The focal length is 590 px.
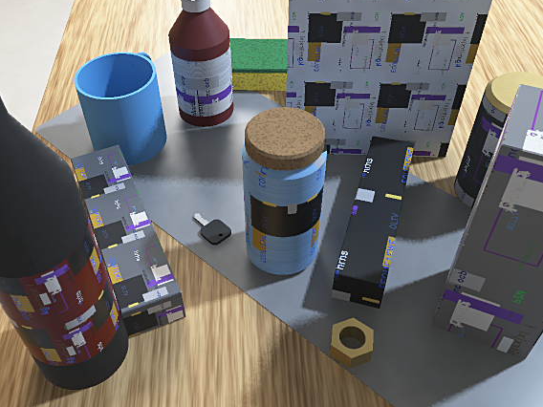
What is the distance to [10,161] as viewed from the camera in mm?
306

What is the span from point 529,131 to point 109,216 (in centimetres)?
34.8

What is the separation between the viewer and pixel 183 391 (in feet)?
1.485

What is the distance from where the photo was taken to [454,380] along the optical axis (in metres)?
0.462

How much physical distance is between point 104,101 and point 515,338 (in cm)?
42.0

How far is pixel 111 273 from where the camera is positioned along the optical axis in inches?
19.02

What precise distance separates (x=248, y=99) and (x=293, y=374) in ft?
1.184

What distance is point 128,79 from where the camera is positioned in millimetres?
647

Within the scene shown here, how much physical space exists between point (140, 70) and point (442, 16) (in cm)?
31.0

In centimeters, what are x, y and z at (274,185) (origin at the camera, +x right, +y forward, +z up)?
(0.2, 44.3, 1.3)

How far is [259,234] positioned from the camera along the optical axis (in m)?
0.493

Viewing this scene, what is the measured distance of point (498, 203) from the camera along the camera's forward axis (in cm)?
38.1

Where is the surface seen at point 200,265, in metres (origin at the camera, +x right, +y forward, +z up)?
(-0.066, 0.539, -0.057)

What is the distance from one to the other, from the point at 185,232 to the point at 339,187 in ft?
0.539

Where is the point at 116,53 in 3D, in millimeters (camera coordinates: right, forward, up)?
(-166, 622, 160)

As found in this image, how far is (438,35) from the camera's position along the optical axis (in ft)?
1.756

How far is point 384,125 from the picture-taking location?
0.610 meters

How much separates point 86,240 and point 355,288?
231 millimetres
